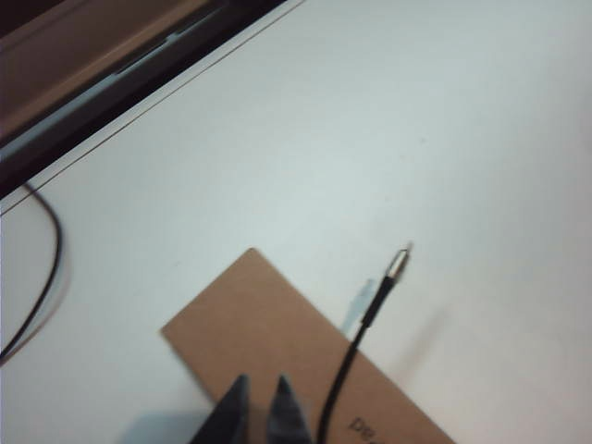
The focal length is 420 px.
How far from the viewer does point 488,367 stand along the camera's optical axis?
0.26 metres

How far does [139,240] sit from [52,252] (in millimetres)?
69

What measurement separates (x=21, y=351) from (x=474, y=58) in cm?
42.7

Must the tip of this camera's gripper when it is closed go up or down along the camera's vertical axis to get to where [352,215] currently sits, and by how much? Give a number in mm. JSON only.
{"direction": "up", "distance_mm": 44}

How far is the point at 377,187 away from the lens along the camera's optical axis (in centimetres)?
32.4

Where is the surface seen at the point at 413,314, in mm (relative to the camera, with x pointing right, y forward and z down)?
(72, 276, 60)

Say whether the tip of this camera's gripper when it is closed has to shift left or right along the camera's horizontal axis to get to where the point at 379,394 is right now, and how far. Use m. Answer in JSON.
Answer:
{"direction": "right", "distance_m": 0.044}

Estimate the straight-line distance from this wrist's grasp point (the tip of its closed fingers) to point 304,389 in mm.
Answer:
113

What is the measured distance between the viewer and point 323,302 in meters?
0.29

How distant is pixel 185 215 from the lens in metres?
0.33

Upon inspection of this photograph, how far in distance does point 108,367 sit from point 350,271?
0.17m

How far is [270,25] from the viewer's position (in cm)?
42.2

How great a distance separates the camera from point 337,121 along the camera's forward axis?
358 millimetres

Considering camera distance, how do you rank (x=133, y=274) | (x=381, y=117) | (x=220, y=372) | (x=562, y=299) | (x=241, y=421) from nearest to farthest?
(x=241, y=421) → (x=220, y=372) → (x=562, y=299) → (x=133, y=274) → (x=381, y=117)

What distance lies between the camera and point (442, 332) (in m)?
0.27

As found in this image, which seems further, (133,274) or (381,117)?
(381,117)

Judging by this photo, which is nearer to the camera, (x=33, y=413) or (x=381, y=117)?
(x=33, y=413)

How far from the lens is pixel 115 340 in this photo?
28.9 cm

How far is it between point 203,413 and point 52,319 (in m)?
0.13

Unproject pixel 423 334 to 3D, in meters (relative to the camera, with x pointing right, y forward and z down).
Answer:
(0.076, 0.270, 0.071)

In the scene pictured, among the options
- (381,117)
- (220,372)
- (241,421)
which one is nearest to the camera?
(241,421)

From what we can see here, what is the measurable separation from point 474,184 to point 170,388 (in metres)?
0.26

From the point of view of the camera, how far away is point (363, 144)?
343mm

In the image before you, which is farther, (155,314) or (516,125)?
(516,125)

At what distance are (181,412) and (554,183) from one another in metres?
0.30

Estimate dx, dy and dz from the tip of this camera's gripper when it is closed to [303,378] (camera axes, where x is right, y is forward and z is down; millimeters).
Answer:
(9, 108, 37)

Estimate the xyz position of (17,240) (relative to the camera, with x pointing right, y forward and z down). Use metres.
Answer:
(-0.228, 0.336, 0.013)
